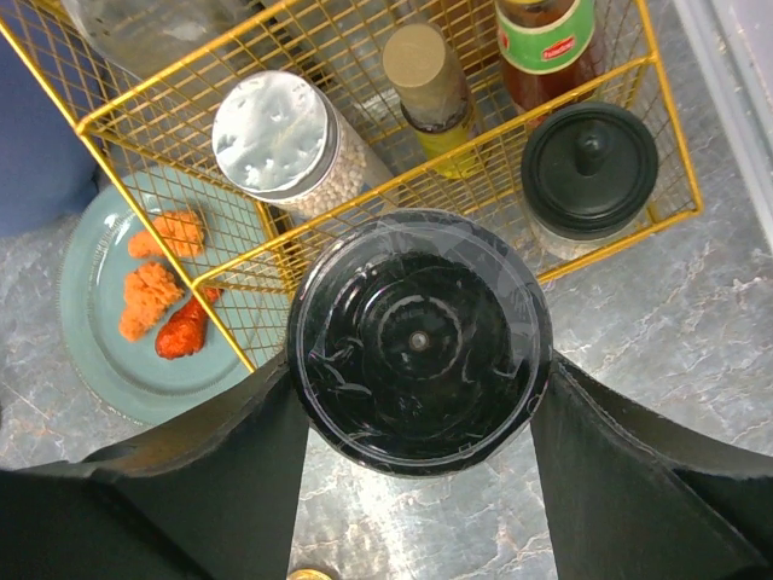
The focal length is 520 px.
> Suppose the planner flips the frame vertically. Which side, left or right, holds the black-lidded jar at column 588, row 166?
right
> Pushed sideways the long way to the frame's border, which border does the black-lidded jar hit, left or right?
left
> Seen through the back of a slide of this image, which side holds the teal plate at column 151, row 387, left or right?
right
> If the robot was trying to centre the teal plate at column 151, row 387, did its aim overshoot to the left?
no
